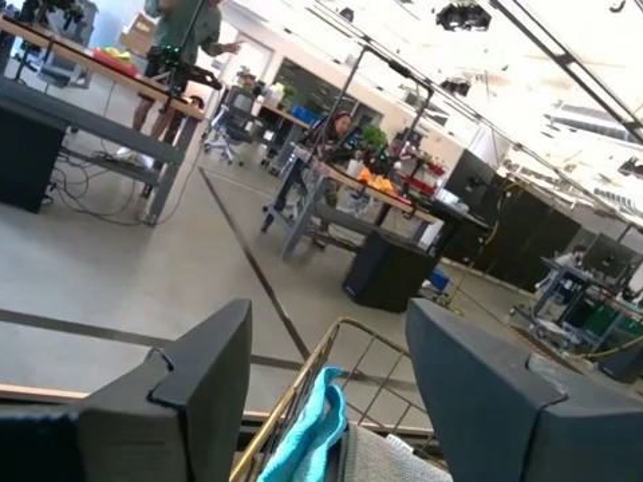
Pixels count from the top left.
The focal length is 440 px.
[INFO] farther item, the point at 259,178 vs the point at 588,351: The point at 259,178.
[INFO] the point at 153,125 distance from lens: 2.91 meters.
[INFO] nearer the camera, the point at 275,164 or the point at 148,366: The point at 148,366.
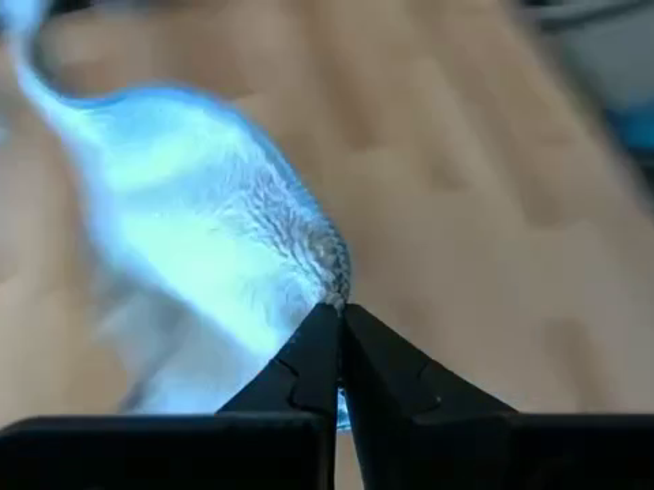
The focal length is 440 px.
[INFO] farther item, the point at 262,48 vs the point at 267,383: The point at 262,48.
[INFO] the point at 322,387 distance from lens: 0.06 meters.
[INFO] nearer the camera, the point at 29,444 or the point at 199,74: The point at 29,444.
